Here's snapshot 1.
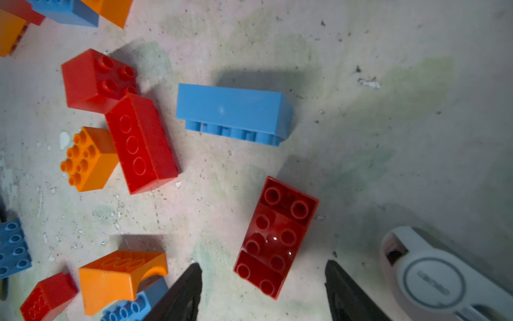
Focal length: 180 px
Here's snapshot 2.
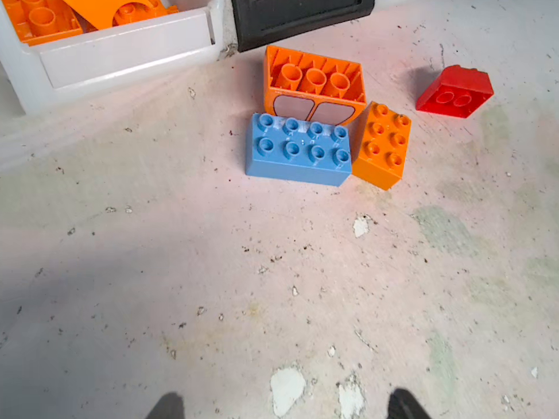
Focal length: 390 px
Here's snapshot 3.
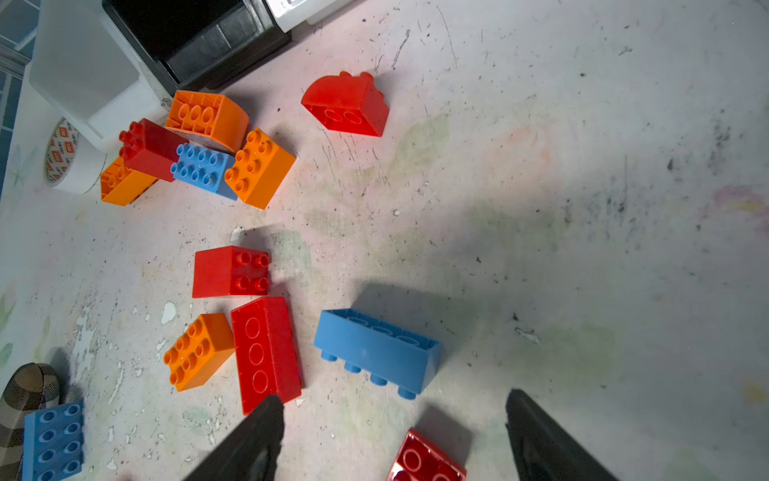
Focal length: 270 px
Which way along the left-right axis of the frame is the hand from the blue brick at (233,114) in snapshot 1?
Right.
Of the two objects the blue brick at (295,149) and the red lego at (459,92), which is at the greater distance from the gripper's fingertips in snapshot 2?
The red lego.
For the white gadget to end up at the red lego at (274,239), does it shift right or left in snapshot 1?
Left.
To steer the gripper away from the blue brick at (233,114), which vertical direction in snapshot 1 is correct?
Down.
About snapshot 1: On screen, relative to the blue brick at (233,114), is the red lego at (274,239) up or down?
Down.
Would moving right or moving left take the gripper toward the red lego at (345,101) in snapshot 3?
Left.
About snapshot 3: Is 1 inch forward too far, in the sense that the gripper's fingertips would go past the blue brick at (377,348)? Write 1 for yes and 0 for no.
0
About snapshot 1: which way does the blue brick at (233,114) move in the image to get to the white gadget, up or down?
Down.
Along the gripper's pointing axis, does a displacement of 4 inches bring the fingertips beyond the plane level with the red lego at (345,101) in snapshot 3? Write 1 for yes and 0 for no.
0
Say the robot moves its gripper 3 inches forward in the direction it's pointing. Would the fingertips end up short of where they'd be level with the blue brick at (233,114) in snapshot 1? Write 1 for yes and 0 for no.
0
